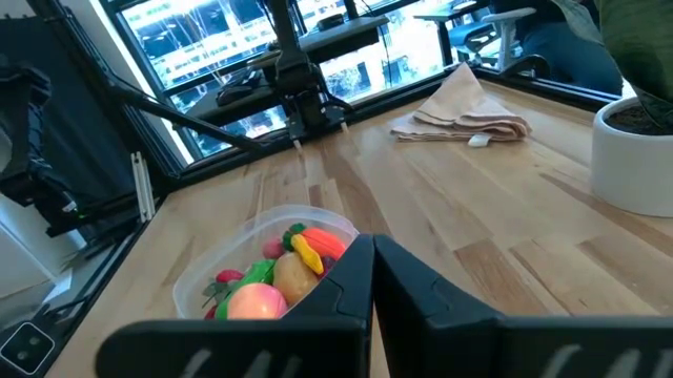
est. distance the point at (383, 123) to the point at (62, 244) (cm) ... 304
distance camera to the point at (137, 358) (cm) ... 4
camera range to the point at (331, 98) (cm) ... 76
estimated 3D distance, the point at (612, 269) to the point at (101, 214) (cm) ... 93
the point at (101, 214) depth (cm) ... 79
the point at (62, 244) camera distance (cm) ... 264
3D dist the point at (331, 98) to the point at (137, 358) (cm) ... 76
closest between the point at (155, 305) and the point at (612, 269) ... point at (612, 269)
